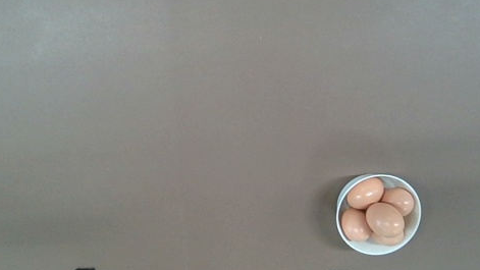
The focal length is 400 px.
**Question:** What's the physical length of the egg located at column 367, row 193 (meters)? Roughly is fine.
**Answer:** 0.06 m

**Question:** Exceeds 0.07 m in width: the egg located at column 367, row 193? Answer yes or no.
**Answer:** no

